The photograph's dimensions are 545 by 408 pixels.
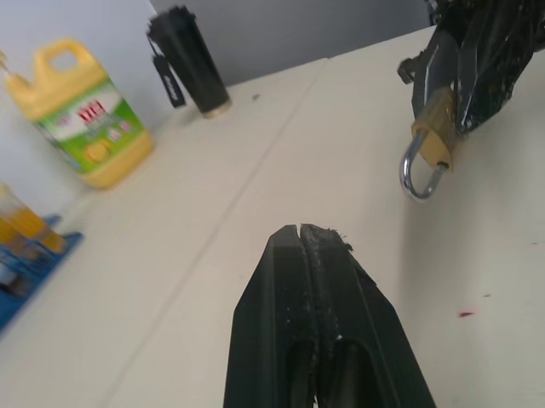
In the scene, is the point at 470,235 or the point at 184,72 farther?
the point at 184,72

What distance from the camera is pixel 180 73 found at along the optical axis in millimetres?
617

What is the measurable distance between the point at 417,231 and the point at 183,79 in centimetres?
53.3

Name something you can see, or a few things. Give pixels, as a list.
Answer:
- padlock (436, 135)

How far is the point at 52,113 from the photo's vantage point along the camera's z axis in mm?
530

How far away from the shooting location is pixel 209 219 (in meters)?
0.383

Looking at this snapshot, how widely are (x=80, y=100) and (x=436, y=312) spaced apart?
594 mm

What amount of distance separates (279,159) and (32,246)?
366 mm

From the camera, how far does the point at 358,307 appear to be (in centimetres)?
6.3

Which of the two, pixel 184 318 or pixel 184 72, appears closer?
pixel 184 318

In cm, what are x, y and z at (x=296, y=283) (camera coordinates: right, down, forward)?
(0.5, 1.5, 6.8)

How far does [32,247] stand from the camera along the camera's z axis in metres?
0.470

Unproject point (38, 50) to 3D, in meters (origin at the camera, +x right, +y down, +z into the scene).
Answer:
(-0.374, -0.256, 0.537)

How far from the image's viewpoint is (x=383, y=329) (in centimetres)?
6.1

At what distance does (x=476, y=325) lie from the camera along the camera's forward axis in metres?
0.180

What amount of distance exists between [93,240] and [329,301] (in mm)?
506

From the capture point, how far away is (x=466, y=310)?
0.616ft
